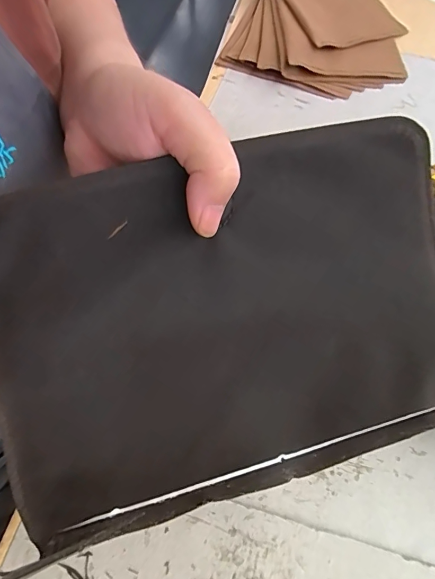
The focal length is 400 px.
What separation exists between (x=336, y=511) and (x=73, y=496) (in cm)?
17.7

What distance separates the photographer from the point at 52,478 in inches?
6.58

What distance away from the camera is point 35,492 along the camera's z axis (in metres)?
0.165

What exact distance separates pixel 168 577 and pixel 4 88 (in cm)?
27.9

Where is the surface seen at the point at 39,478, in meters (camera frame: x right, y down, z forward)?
(-0.076, 0.081, 0.167)

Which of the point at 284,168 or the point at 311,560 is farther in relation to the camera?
the point at 311,560

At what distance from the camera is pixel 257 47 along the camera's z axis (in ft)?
1.502

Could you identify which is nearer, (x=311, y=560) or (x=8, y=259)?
(x=8, y=259)

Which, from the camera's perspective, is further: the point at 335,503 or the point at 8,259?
the point at 335,503

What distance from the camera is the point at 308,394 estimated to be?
7.07 inches

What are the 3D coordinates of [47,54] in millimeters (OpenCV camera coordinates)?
(-88, -122, 214)

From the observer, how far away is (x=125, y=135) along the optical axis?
0.561 ft

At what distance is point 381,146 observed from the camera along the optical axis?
0.629 feet

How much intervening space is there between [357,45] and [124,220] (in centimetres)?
46.5

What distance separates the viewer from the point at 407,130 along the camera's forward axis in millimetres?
193

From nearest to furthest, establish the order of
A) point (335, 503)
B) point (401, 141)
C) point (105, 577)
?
1. point (401, 141)
2. point (105, 577)
3. point (335, 503)

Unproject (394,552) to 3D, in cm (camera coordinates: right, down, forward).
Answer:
(11.2, 16.8, 24.7)

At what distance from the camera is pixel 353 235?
0.197m

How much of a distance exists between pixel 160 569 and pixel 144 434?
126 mm

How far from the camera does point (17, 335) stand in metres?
0.174

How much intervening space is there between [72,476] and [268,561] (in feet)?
0.491

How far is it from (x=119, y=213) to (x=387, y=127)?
0.426ft

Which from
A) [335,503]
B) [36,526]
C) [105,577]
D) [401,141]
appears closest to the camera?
[36,526]
